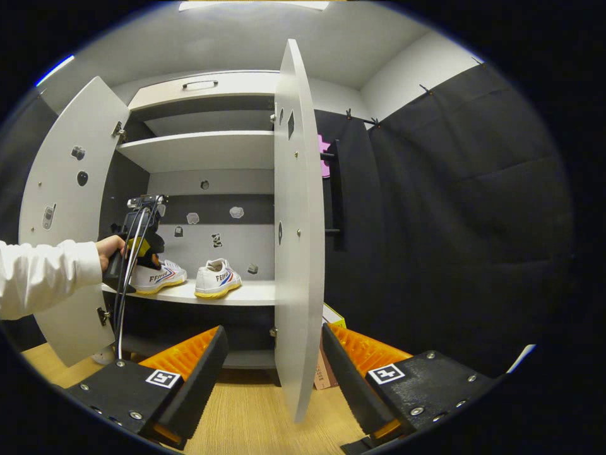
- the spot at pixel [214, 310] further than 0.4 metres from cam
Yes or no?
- Yes
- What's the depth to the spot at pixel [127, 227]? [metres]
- Roughly 0.311 metres
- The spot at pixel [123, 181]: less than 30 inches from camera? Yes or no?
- Yes
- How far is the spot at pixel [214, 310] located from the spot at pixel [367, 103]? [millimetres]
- Roughly 2455 millimetres
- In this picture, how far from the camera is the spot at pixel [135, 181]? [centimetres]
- Roughly 50.7 centimetres
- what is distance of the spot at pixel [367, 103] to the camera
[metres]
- Roughly 1.766 metres
